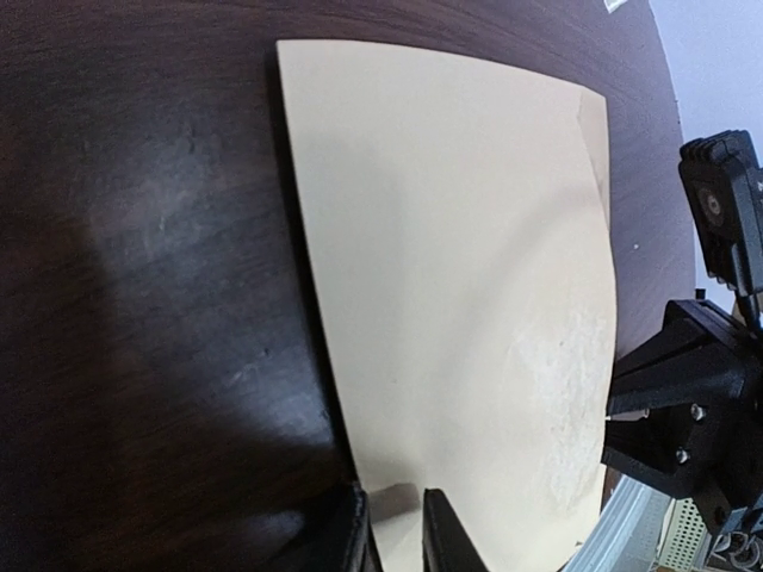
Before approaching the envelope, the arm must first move 1 in to the right and 3 in up.
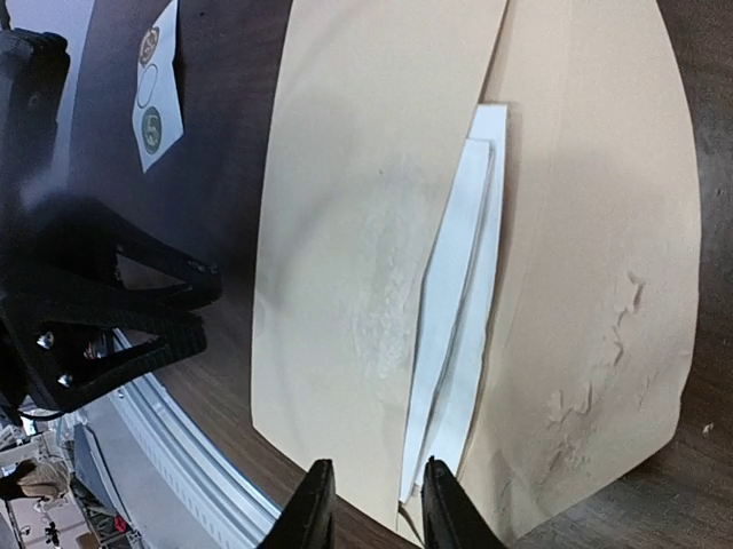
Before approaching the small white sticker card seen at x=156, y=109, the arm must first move 6 in to the left and 4 in up.
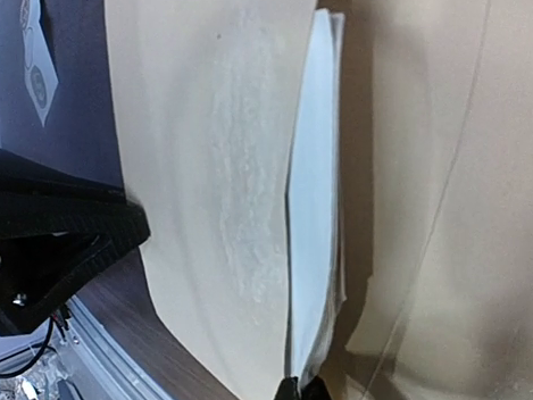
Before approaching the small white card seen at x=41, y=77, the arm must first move 7 in to the left and 3 in up.
